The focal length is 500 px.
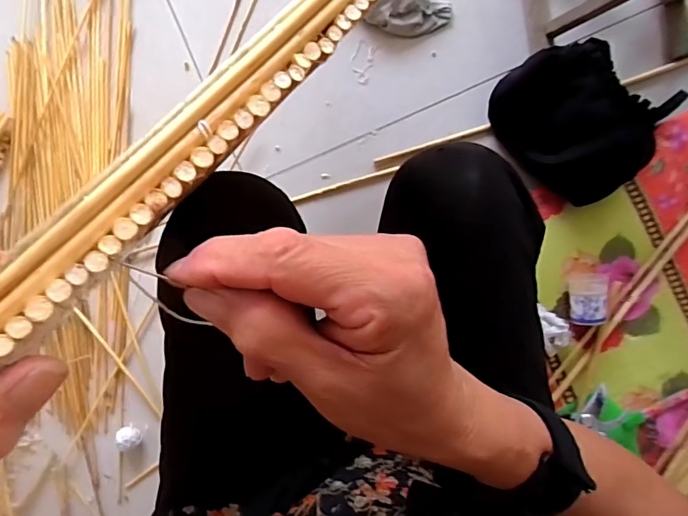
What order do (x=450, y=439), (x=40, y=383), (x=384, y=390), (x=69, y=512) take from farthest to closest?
(x=69, y=512)
(x=450, y=439)
(x=384, y=390)
(x=40, y=383)

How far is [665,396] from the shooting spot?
78.8 cm

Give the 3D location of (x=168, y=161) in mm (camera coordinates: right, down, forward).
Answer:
(-61, -33, 176)

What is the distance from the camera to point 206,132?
18.1 centimetres

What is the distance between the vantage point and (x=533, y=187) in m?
0.725

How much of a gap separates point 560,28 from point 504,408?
2.231 ft

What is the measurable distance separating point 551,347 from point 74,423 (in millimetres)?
761

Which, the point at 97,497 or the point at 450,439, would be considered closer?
the point at 450,439

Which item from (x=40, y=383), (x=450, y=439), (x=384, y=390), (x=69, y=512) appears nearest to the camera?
(x=40, y=383)

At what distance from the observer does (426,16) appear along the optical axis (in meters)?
0.770

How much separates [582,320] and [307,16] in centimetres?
67.5

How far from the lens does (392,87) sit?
791mm

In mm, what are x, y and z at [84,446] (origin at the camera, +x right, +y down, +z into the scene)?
(-415, 303, 785)

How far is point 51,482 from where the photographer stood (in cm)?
77.9

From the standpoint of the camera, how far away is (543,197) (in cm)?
73.5

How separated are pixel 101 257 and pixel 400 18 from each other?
73.1 centimetres

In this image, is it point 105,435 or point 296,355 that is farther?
point 105,435

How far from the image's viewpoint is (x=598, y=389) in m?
0.781

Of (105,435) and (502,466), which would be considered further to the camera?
(105,435)

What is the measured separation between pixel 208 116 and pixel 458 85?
2.203 ft

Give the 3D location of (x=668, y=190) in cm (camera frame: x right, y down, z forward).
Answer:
(50.2, -10.4, 76.8)

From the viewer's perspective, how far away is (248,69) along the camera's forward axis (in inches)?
7.51

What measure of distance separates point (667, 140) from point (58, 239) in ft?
2.801
